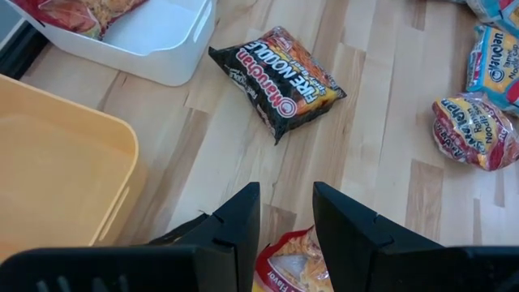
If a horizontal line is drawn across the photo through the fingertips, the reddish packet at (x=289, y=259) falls below it.
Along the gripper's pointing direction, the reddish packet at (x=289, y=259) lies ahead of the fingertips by 11 centimeters.
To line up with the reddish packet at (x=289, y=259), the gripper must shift right.
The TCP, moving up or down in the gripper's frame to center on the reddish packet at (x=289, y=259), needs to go 13 centimeters down.
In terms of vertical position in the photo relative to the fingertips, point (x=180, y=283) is further down.
